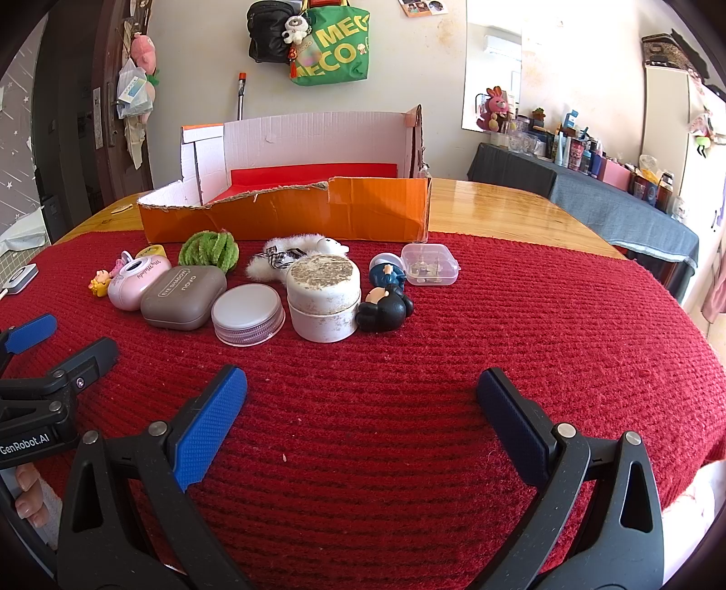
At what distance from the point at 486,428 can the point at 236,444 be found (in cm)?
9.6

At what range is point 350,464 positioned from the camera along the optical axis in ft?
0.271

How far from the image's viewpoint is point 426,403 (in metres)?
0.104

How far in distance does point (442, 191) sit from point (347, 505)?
0.414 m

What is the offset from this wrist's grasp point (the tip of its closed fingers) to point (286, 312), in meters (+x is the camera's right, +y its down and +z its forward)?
(-0.041, -0.024, 0.020)

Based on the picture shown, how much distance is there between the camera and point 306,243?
0.193m

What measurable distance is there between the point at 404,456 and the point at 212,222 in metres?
0.215

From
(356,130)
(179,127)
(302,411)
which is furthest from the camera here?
(179,127)

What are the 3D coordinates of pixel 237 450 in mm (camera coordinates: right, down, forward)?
(-45, 59, 83)

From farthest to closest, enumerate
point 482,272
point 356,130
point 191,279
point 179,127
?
point 179,127, point 356,130, point 482,272, point 191,279

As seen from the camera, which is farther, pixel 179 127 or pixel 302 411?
pixel 179 127

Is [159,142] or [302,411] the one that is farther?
[159,142]

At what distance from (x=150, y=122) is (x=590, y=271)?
195.2 centimetres

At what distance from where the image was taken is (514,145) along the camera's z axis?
3.273ft

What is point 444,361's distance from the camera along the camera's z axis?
0.122 m

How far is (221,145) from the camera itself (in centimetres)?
34.7

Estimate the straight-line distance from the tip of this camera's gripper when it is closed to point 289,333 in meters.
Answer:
0.040

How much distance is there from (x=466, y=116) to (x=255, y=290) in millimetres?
1359

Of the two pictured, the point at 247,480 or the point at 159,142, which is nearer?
the point at 247,480

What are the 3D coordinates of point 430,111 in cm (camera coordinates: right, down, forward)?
(32.2, -82.4, 108.2)

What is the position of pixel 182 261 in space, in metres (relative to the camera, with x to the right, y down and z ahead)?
(-0.122, -0.020, 0.163)

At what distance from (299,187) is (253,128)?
0.271m

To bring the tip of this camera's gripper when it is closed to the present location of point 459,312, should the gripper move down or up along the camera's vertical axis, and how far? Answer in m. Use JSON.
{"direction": "up", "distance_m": 0.024}

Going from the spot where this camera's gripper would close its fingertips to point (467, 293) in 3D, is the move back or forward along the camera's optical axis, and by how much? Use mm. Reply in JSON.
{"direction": "forward", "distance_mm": 38}

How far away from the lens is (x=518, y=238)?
262mm

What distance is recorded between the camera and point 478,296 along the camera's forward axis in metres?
0.164

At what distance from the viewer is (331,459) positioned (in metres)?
0.084
